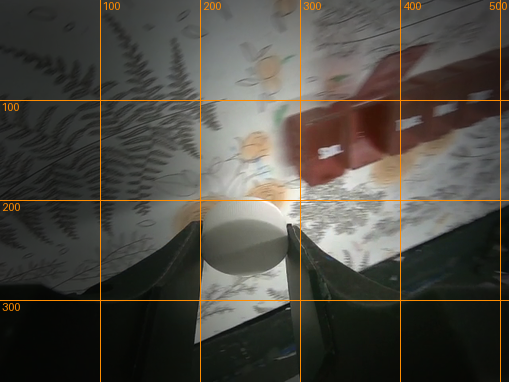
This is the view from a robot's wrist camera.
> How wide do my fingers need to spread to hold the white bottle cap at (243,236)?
36 millimeters
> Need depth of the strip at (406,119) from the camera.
182 millimeters
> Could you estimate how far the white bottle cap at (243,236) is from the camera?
129 millimeters
